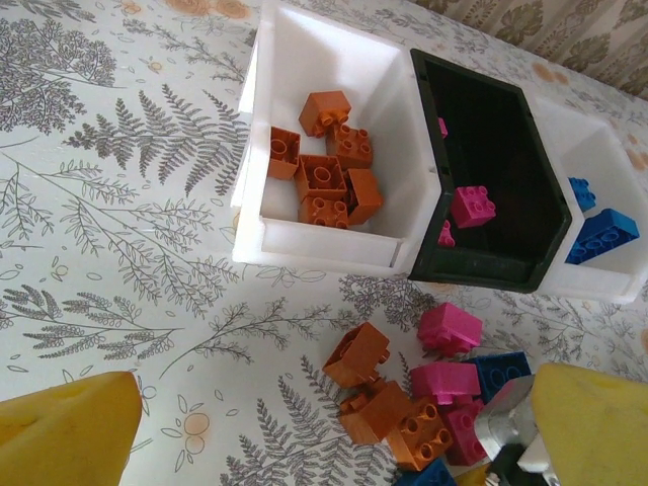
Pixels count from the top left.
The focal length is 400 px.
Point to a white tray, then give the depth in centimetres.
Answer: (266,235), 23.1 centimeters
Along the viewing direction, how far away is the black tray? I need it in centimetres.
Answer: approximately 29.5 centimeters
